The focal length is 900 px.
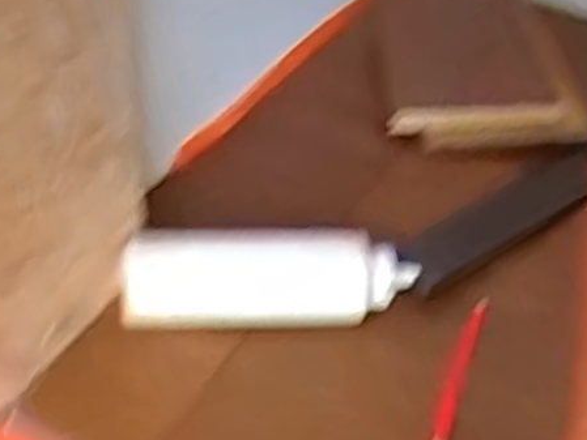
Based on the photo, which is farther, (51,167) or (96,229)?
(96,229)

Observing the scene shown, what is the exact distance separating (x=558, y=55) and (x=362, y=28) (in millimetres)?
218

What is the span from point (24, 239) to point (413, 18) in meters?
0.58

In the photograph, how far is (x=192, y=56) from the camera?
0.76 metres

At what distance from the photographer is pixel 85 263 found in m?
0.63

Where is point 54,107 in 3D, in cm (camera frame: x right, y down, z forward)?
(-14.4, -6.8, 53.4)

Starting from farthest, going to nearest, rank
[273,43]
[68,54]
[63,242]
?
1. [273,43]
2. [63,242]
3. [68,54]

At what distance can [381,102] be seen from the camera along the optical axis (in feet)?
3.09

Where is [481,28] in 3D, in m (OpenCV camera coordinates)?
(0.206, -0.212, 1.004)

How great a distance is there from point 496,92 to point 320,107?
0.21 m

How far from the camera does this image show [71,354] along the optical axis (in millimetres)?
675

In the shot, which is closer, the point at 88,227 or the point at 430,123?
the point at 88,227

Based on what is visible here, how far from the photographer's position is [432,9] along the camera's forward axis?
1010 millimetres

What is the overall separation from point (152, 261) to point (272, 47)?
32.5cm

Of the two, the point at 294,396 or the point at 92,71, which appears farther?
the point at 294,396

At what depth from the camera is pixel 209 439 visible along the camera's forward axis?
59.5 cm

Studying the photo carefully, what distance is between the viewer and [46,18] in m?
0.50

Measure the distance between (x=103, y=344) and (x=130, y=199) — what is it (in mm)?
121

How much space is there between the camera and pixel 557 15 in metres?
1.03

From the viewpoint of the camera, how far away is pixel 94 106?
574 millimetres

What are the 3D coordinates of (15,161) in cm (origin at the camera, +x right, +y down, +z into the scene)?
(-16.4, -3.5, 52.3)

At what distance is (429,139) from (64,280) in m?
0.36

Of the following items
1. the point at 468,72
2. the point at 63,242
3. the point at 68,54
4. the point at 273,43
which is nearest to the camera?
the point at 68,54
